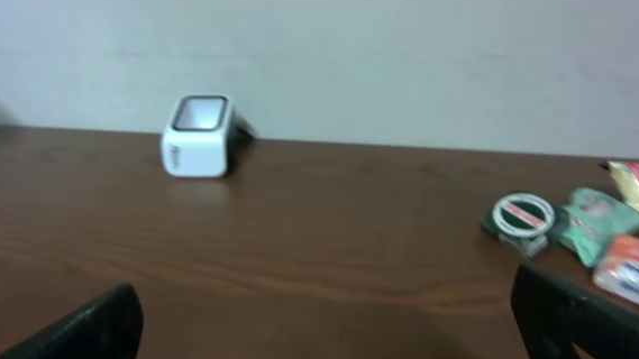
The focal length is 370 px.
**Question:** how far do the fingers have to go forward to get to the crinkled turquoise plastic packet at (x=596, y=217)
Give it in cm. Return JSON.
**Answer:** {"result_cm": 26}

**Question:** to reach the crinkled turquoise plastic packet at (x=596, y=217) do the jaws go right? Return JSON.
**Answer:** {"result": true}

